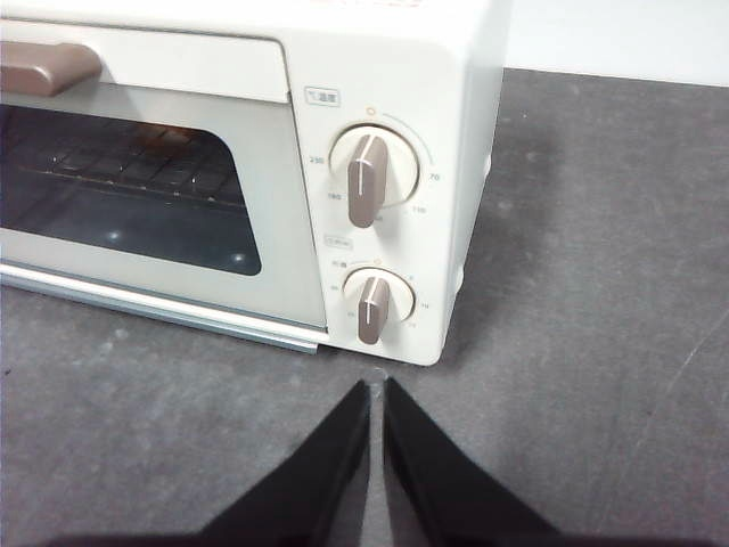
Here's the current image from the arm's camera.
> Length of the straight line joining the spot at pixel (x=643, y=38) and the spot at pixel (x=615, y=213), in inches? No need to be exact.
About 11in, straight-line.
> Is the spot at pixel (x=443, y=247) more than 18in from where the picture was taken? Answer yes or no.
No
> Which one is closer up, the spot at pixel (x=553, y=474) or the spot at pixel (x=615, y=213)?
the spot at pixel (x=553, y=474)
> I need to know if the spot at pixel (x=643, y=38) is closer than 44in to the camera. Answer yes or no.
Yes
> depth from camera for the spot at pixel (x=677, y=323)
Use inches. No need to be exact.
It's 13in away.
